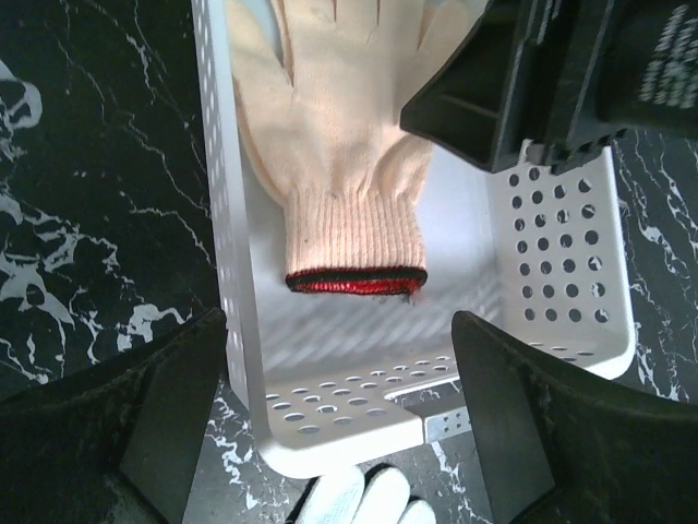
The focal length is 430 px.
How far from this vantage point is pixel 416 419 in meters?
0.164

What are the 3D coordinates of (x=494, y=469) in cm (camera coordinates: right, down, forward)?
(3.9, 5.2, 10.8)

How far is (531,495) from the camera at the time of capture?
3.43 inches

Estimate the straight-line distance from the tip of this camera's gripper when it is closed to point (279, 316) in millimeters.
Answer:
84

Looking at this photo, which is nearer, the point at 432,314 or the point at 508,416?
the point at 508,416

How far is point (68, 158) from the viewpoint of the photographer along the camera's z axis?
0.634ft

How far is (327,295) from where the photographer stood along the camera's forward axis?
0.788ft

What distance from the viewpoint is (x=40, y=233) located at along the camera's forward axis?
0.612 ft

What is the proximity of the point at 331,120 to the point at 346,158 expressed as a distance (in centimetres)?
2.3

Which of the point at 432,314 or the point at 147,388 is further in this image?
the point at 432,314

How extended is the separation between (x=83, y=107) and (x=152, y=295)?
9.3 centimetres

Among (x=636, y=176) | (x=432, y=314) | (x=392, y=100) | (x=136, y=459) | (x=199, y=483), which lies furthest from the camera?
(x=636, y=176)

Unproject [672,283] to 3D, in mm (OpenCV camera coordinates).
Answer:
(309, 16, 394)

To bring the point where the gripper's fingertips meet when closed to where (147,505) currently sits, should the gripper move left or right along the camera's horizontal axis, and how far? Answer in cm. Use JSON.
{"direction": "left", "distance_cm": 4.1}

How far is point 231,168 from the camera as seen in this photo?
14.2 centimetres

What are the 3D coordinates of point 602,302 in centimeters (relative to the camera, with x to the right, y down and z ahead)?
(14.8, 2.1, 23.9)

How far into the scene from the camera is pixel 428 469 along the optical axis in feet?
0.862

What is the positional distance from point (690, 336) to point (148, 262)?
47.2cm

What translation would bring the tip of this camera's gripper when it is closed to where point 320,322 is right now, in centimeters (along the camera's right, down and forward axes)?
(-1.1, 1.3, 8.7)

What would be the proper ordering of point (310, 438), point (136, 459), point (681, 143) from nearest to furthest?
point (136, 459) < point (310, 438) < point (681, 143)

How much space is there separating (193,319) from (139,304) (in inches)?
3.41

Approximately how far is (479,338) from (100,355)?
0.166 m

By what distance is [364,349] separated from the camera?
0.247 meters

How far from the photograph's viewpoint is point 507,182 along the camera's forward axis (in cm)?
29.2

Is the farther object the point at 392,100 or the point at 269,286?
the point at 392,100

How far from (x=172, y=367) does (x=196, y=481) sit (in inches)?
5.22

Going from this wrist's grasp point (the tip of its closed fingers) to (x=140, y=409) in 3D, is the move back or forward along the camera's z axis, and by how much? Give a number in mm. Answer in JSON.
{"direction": "back", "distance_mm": 62}
